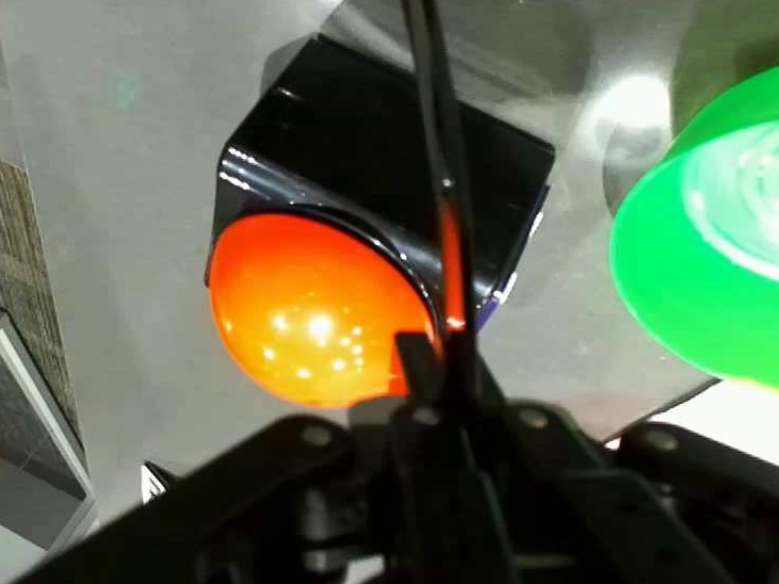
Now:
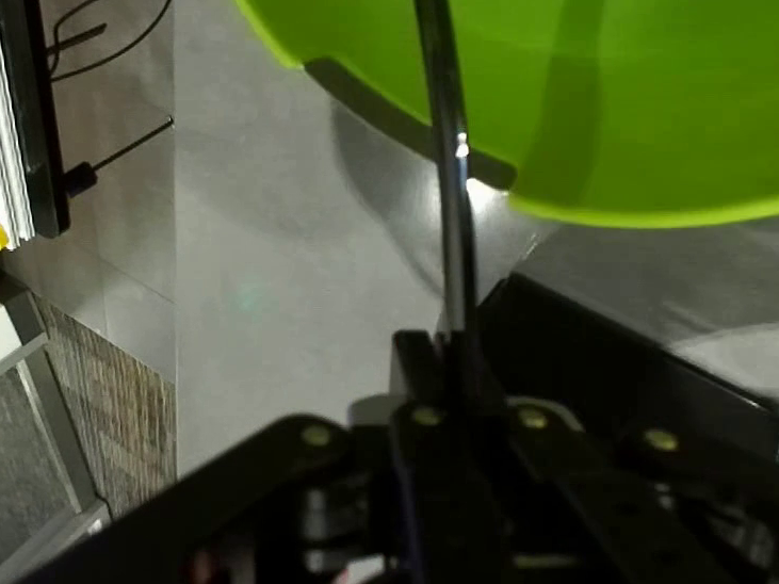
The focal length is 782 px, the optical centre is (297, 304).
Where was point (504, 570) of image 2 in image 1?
on the gripper
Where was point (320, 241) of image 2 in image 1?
[139, 12]
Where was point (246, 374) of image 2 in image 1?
[93, 159]
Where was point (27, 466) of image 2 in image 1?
out of view
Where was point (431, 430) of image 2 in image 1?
on the gripper
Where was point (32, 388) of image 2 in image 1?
out of view
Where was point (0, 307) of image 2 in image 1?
out of view
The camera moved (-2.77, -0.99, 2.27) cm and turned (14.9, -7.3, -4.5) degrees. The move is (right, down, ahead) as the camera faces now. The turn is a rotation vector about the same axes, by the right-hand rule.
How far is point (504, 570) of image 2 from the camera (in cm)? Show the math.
In image 1: it moves with the camera, so can't triangulate
Depth by eye ≈ 8.6 cm
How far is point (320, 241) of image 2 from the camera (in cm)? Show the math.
In image 1: (139, 12)
Lens distortion: small
Corrected for the turn = (139, 12) rotated by (-14.9, 7.3, 4.5) degrees = (261, 224)
Shift in x = 261 - 320 = -59 px
Pixels from centre = 261 - 297 = -36 px
Depth = (focal length * move right - pixels from centre * move ahead) / shift = (782 * (-2.77) - (-36) * 2.27) / (-59) = (-2166.14 - (-81.72)) / (-59) = -2084.42 / (-59) = 35.3 cm
